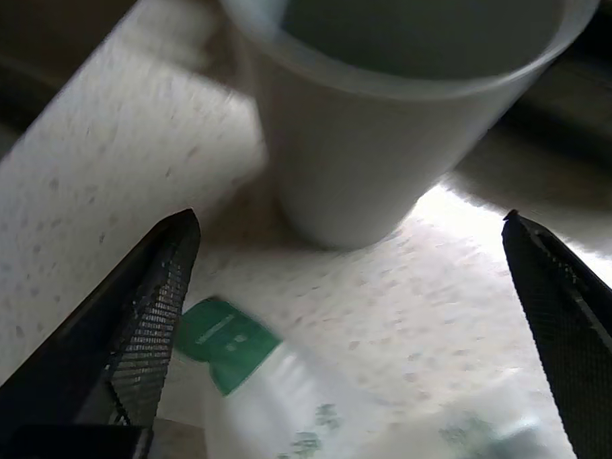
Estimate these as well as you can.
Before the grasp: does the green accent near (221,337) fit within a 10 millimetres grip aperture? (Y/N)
N
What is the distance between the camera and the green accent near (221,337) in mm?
133
